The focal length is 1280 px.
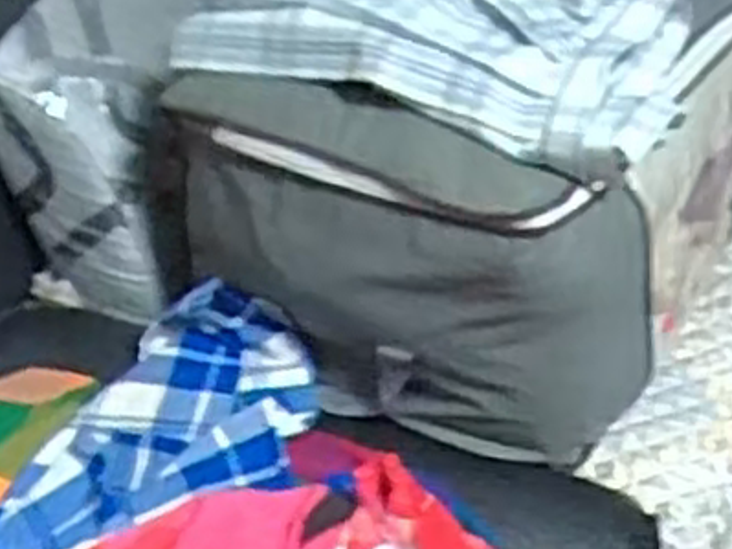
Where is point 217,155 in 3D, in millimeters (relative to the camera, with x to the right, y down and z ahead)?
(-120, -96, 1044)

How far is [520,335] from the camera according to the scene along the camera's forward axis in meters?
1.00

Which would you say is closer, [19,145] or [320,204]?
[320,204]

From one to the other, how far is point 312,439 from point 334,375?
0.10 meters

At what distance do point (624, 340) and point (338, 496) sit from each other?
25.2cm

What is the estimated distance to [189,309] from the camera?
111.2cm

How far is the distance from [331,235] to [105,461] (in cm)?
25.2

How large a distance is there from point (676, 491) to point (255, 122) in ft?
1.73

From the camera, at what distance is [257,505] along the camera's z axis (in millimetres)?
951

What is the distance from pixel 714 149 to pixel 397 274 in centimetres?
37.0

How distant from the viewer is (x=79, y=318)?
1.21 meters

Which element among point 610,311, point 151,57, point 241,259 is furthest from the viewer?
point 151,57

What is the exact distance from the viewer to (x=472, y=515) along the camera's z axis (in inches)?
38.80

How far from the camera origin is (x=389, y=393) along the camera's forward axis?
107.8 centimetres

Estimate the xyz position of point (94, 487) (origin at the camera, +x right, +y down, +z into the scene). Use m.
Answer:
(-0.210, 0.165, 1.025)

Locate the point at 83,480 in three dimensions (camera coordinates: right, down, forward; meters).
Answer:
(-0.220, 0.160, 1.030)

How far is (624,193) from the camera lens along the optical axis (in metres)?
0.98

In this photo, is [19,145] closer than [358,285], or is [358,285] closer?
[358,285]

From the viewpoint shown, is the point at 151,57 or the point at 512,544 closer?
the point at 512,544

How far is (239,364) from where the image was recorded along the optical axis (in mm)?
1108

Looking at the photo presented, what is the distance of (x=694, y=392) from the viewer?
1.28m

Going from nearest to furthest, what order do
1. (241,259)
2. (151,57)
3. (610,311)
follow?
(610,311), (241,259), (151,57)

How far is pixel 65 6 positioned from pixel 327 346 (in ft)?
1.29
